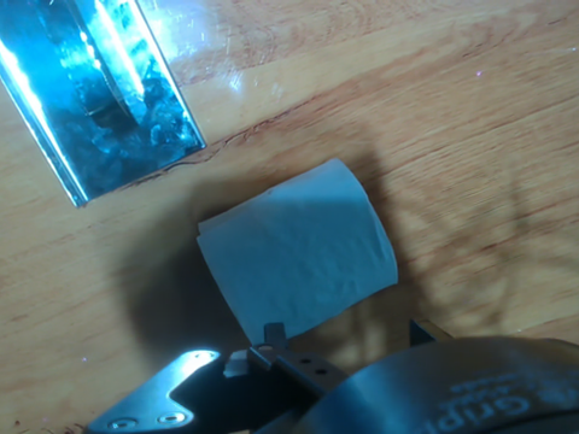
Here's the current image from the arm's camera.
Prompt: Any idea how wide the roll at x=297, y=265 is? Measure in millimetres. Return JSON.
Response: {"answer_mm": 107}

Prompt: Where along the depth axis is the roll at x=297, y=265, counting from the camera? Measure in millimetres. Return JSON.
Response: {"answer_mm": 336}

Prompt: How far does the holder at x=83, y=98 lie from the point of view of this shot? Measure in millimetres. Return JSON.
Response: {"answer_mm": 375}

